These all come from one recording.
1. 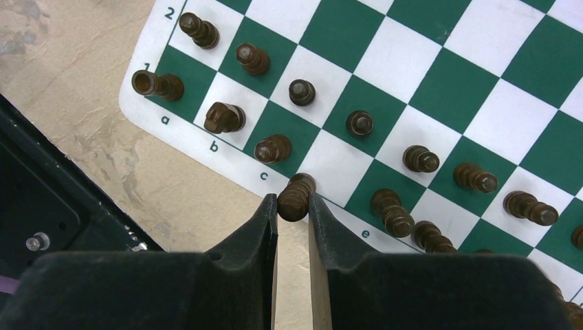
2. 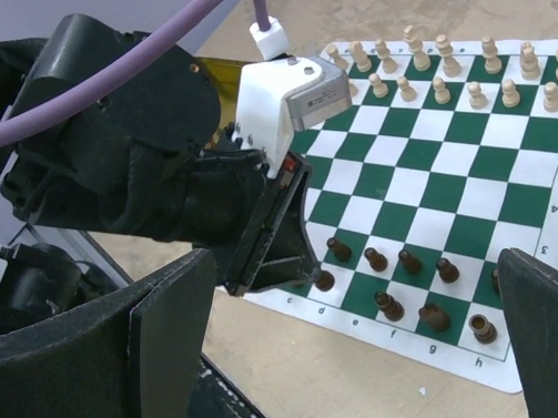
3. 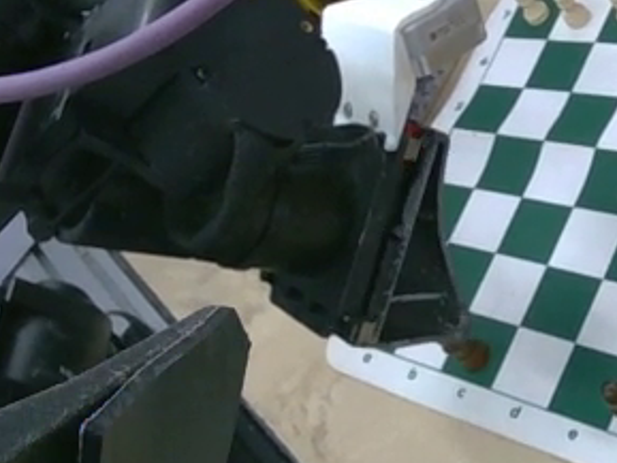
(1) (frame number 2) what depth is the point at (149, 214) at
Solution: It's roughly 26.5 centimetres from the lens.
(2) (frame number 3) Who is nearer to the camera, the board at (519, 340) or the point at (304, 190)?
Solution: The point at (304, 190) is nearer.
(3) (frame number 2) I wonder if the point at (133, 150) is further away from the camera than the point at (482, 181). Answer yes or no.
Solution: no
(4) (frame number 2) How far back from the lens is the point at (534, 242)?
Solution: 36.0 centimetres from the camera.
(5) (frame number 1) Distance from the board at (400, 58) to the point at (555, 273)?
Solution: Looks like 16.2 centimetres.
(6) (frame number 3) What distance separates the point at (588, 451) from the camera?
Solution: It's roughly 42.8 centimetres from the lens.
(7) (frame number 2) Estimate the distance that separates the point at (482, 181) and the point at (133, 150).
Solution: My estimate is 31.3 centimetres.
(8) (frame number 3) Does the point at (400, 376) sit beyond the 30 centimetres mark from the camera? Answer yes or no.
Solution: yes
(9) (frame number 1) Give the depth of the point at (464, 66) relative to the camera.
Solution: Around 16.9 centimetres.
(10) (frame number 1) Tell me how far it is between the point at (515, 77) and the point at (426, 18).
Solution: approx 6.0 centimetres
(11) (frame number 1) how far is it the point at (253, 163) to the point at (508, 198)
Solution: I'd say 15.6 centimetres.
